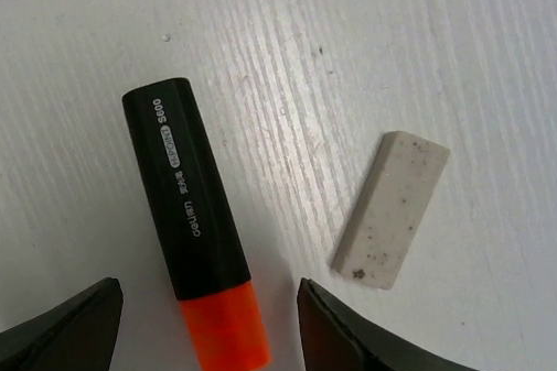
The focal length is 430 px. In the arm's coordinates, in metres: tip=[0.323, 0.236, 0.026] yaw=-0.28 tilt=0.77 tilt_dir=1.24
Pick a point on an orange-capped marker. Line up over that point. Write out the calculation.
Orange-capped marker: pixel (197, 235)
Going straight down, the gripper lands at: (208, 290)
Offset right in the image ≈ -0.004 m
Offset up in the image ≈ 0.020 m
Image right, in the arm's axes = (cos(yaw), sin(yaw)) = (cos(-0.28), sin(-0.28)) = (0.961, -0.276)
Image up, in the arm's axes = (-sin(yaw), cos(yaw)) = (0.276, 0.961)
Move = offset right * image right + offset up * image up = -0.004 * (0.961, -0.276) + 0.020 * (0.276, 0.961) = (0.002, 0.020) m
Target = tip + move = (0.323, 0.236) + (0.002, 0.020) = (0.325, 0.256) m
Distance to move = sqrt(0.002^2 + 0.020^2) = 0.02010 m
Lined up already (within 0.02 m)? 0.02010 >= 0.02, so no
